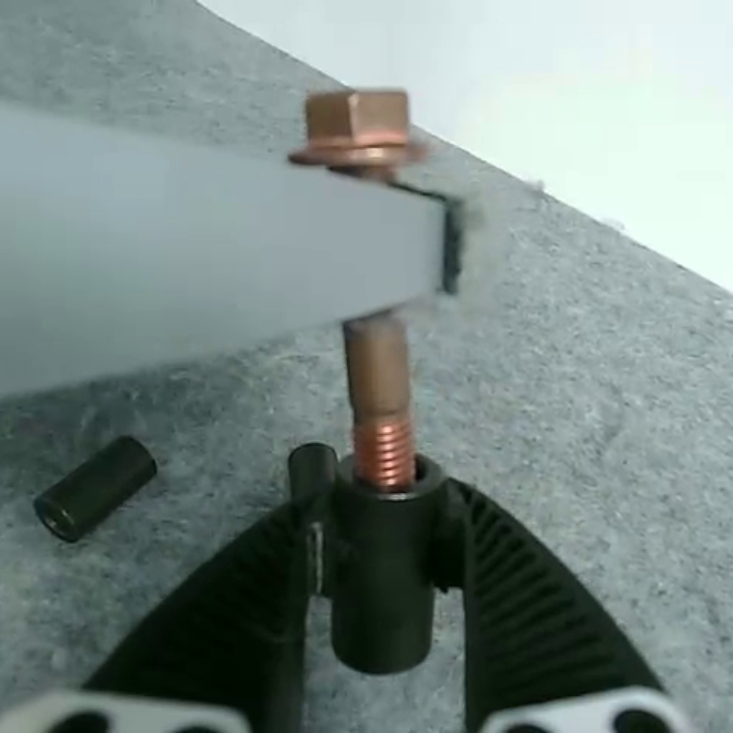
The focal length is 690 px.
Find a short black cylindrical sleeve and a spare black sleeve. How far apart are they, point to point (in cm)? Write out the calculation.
Short black cylindrical sleeve: at (377, 573), depth ≈ 10.7 cm
Spare black sleeve: at (95, 490), depth ≈ 21.6 cm
Gap across the image ≈ 9.6 cm
Depth gap = 21.6 − 10.7 = 10.9 cm
Total distance = √(gap across the image² + depth gap²) = √(9.6² + 10.9²) = 14.5 cm
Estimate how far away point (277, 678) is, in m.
0.080
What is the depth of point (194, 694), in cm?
7.5
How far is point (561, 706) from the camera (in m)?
0.074
